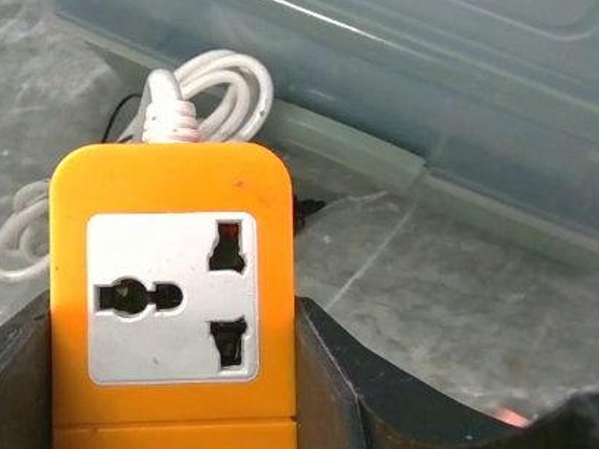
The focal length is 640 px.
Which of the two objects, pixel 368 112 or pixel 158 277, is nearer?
pixel 158 277

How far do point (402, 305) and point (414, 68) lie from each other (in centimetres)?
21.9

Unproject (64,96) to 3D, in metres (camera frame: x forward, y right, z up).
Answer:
(0.496, -0.191, 0.104)

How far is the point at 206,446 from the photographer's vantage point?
123 millimetres

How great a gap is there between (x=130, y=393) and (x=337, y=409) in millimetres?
49

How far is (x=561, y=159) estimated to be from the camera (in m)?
0.325

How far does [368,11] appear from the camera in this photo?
0.961ft

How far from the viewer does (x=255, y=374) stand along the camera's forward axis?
126 millimetres

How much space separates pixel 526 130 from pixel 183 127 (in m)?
0.214

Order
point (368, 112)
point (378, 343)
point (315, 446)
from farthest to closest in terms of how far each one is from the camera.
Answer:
point (378, 343) > point (368, 112) > point (315, 446)

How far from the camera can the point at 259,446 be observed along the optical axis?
125 millimetres

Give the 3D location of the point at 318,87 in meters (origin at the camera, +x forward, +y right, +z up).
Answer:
(0.351, 0.009, 0.074)

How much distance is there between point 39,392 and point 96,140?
41.0 centimetres

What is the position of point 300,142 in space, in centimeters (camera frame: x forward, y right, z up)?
(38.2, -0.1, 4.9)

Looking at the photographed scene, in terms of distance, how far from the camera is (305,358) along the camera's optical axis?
0.116 m

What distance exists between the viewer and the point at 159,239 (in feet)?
0.409

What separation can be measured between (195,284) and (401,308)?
36.6 centimetres

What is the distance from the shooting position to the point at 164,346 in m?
0.123

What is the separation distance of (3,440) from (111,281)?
39mm

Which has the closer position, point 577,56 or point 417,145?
point 577,56

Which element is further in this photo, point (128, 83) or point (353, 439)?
point (128, 83)

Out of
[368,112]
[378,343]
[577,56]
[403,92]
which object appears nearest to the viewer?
[577,56]

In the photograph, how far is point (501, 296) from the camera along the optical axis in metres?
0.480
